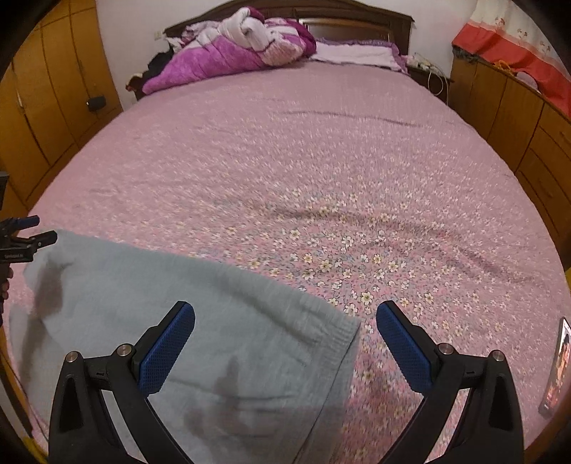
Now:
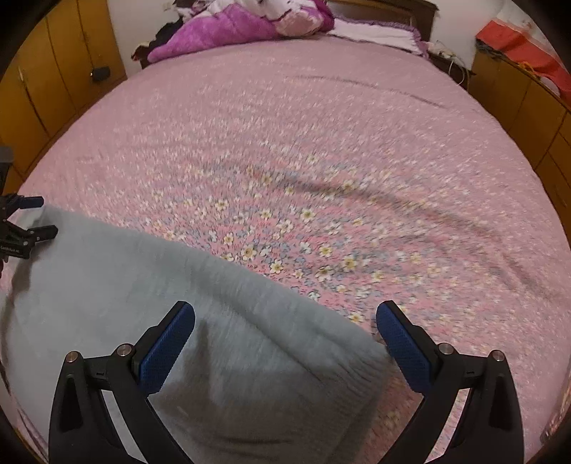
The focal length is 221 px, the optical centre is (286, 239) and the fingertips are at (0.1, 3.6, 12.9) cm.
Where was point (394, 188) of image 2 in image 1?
[360, 209]
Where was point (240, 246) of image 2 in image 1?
[248, 259]
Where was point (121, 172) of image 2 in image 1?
[142, 206]
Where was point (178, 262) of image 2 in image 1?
[202, 272]
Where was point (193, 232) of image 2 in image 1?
[212, 251]
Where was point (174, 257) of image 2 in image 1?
[201, 269]
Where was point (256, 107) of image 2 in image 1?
[250, 146]
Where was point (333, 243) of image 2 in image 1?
[313, 253]
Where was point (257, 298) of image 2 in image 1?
[263, 290]
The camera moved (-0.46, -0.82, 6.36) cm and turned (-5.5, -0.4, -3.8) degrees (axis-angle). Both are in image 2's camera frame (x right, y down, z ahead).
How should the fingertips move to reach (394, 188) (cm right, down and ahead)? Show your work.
Same point in image 1: (360, 209)
Lens distortion: too large to triangulate
Depth ≈ 17.6 cm
Right of the camera ≈ 9.6 cm
Down from the camera ≈ -4.5 cm
Offset = (right, down, depth) - fingertips = (9.6, -4.5, 17.6) - (0.1, 3.6, 12.9) = (9.5, -8.1, 4.7) cm
If I closed now, would that point be between the fingertips? no
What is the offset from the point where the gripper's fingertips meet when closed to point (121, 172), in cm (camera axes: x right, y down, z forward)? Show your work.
Same point in image 1: (142, 206)
Lens distortion: too large to triangulate
Depth ≈ 21.0 cm
Right of the camera ≈ -20.6 cm
Down from the camera ≈ -8.4 cm
Offset = (right, down, depth) - fingertips = (-20.6, -8.4, 21.0) - (0.1, 3.6, 12.9) = (-20.7, -12.0, 8.1) cm
If I closed now, would that point be between the fingertips? no
